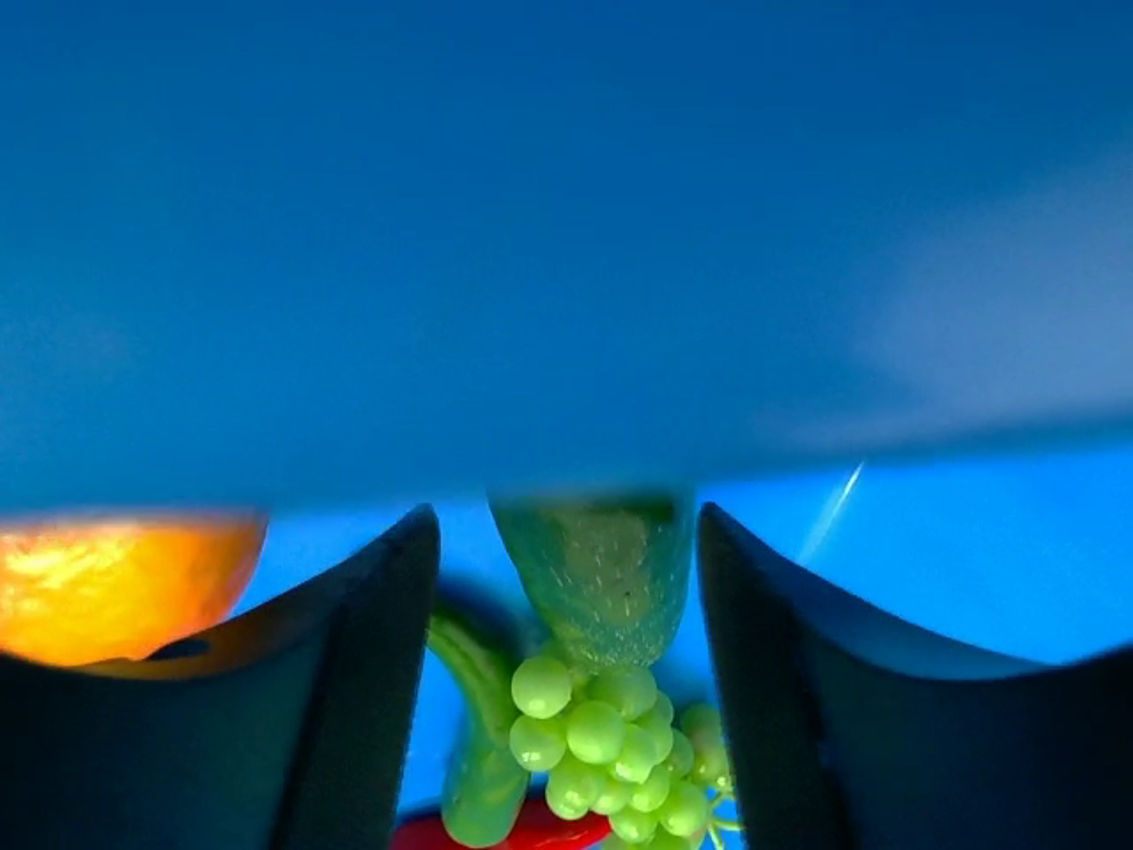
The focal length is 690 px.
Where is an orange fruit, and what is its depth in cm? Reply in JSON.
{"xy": [92, 588], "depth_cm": 10.6}
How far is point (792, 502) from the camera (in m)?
0.225
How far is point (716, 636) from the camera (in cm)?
12.2
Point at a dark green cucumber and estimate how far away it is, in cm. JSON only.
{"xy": [604, 565], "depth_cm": 14.9}
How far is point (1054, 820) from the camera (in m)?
0.042
